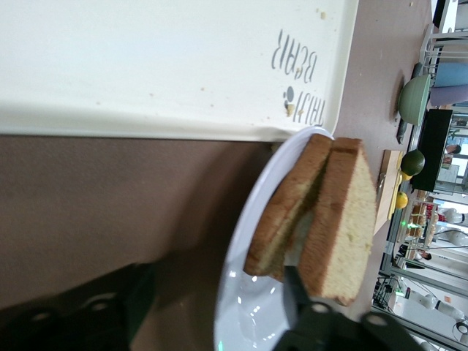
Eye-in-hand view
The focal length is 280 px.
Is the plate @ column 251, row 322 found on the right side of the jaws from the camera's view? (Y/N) Y
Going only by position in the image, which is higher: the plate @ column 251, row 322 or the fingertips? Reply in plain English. In the image, the fingertips appear higher than the plate @ column 251, row 322.
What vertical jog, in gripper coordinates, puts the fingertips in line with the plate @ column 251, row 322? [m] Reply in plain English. The up/down offset of the plate @ column 251, row 322 from the tool axis, in gripper coordinates, is 0.059 metres down.
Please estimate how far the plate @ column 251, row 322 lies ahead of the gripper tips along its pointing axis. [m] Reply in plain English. Along the tool axis, the plate @ column 251, row 322 sits beyond the tool tip by 0.059 metres.
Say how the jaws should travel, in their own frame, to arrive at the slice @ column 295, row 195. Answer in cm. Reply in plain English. Measured from the fingertips in the gripper's frame, the slice @ column 295, row 195 lies 5.2 centimetres to the right, 4.7 centimetres up and 4.3 centimetres forward.
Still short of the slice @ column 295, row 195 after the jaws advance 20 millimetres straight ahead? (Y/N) Y
